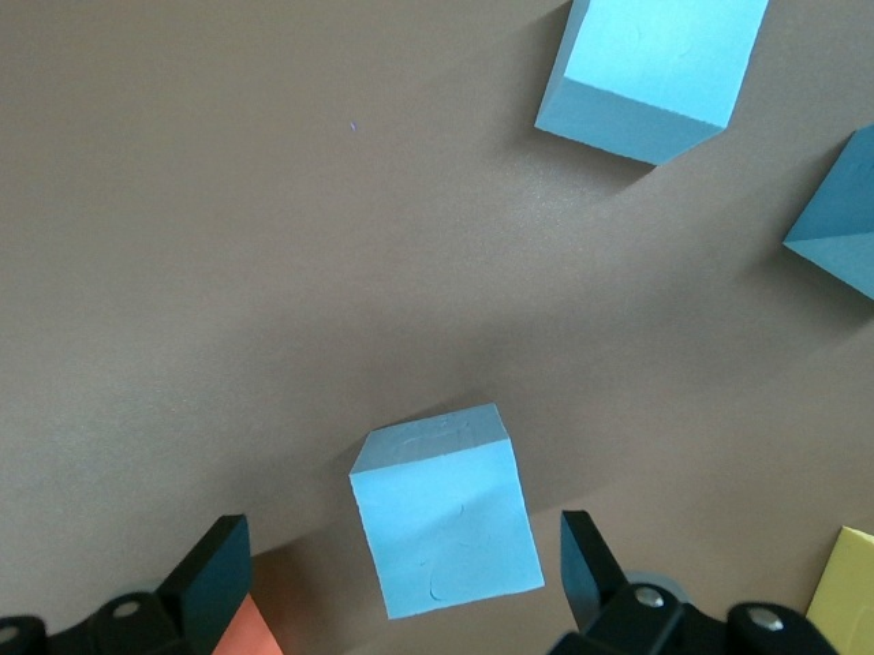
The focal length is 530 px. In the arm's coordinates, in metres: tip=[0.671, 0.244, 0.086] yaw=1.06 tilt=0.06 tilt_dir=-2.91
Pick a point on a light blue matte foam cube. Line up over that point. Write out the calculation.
Light blue matte foam cube: pixel (434, 481)
Where the gripper would land: (413, 484)
Offset right in the picture ≈ 0.008 m
Offset up in the picture ≈ 0.001 m
Picture right, in the arm's axes = (cos(yaw), sin(yaw)) = (cos(1.06), sin(1.06)) = (0.489, 0.872)
Picture up, in the arm's axes = (-sin(yaw), cos(yaw)) = (-0.872, 0.489)
Move = offset right · picture right + offset up · picture up = 0.008 · (0.489, 0.872) + 0.001 · (-0.872, 0.489) = (0.003, 0.007) m
New position = tip + move = (0.671, 0.244) + (0.003, 0.007) = (0.674, 0.251) m
Distance to move = √(0.003² + 0.007²) = 0.008 m
Lined up before the move (within 0.02 m)? 0.008 < 0.02, so yes
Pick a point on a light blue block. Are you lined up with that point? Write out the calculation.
Light blue block: pixel (833, 232)
Where the gripper would land: (413, 484)
Offset right in the picture ≈ 0.171 m
Offset up in the picture ≈ 0.094 m
Picture right, in the arm's axes = (cos(yaw), sin(yaw)) = (cos(1.06), sin(1.06)) = (0.489, 0.872)
Picture up, in the arm's axes = (-sin(yaw), cos(yaw)) = (-0.872, 0.489)
Move = offset right · picture right + offset up · picture up = 0.171 · (0.489, 0.872) + 0.094 · (-0.872, 0.489) = (0.002, 0.195) m
New position = tip + move = (0.671, 0.244) + (0.002, 0.195) = (0.673, 0.439) m
Distance to move = √(0.002² + 0.195²) = 0.195 m
Lined up (within 0.02 m)? 0.195 ≥ 0.02, so no
